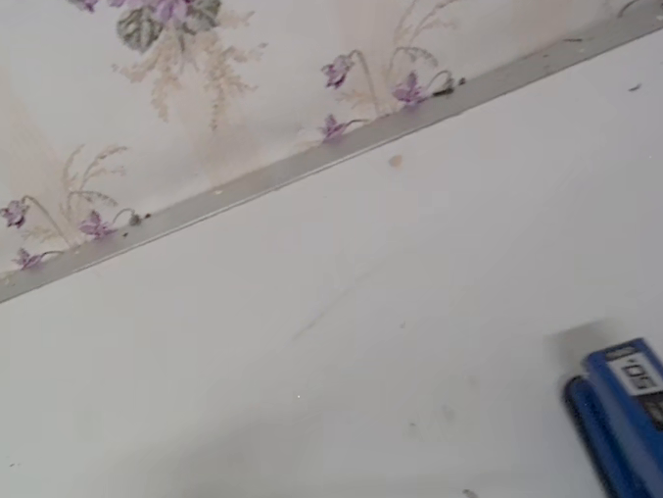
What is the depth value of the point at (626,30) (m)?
About 0.472 meters.
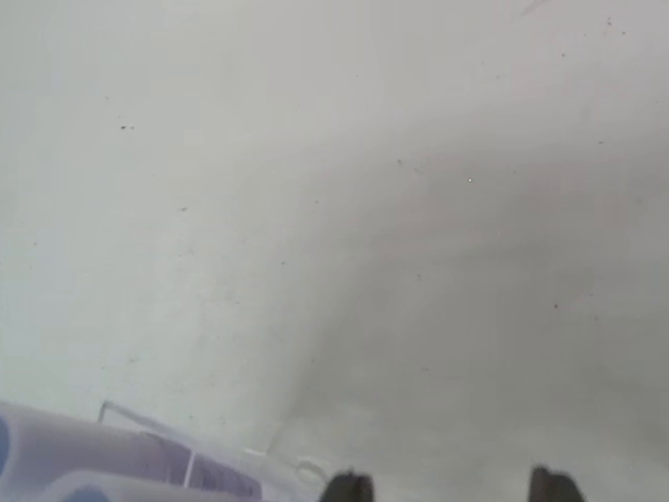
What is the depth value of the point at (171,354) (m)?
About 0.251 meters.
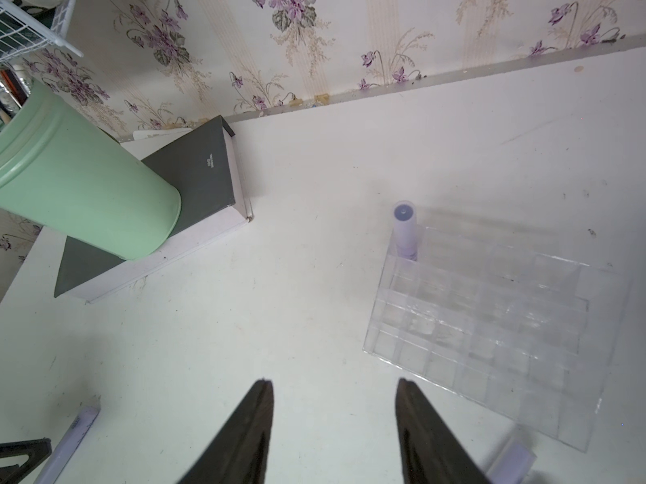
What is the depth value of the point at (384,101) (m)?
About 0.379 meters.
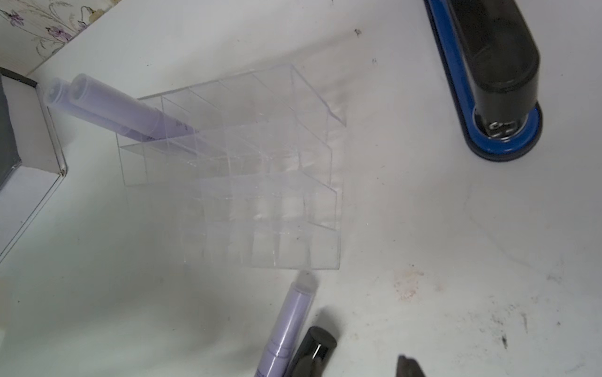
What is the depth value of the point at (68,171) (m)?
About 0.405 meters.
